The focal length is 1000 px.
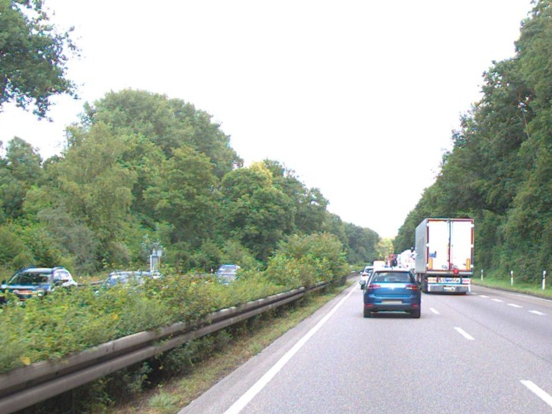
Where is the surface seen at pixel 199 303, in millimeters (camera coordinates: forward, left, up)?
(13925, 1038, -1270)

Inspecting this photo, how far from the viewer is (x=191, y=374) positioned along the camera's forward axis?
13.8 metres

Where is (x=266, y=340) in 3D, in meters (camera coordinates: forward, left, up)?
(19.35, 0.18, -2.47)

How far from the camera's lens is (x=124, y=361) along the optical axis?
10370 mm

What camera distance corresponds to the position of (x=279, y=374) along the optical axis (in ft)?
45.9

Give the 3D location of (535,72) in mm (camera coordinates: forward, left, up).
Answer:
(65059, -17133, 8522)

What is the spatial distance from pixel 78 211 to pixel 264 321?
188ft

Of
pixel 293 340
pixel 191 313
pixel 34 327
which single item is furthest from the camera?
pixel 293 340

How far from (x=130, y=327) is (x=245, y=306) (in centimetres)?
829

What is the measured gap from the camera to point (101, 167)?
79.5 meters

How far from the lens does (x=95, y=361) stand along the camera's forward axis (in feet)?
31.2

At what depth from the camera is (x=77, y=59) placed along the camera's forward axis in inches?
1606

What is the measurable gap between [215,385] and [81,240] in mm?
62783

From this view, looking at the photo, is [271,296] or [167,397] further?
[271,296]

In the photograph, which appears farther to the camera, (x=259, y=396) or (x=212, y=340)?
(x=212, y=340)

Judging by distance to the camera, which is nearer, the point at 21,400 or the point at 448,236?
the point at 21,400

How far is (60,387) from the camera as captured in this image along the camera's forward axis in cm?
828

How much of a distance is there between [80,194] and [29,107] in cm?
3390

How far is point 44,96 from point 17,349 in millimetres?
34272

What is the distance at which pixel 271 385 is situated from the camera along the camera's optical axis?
1278 cm

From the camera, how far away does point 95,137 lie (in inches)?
3174

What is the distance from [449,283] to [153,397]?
42.8 metres

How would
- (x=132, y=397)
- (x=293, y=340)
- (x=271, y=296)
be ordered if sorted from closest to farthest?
(x=132, y=397) < (x=293, y=340) < (x=271, y=296)
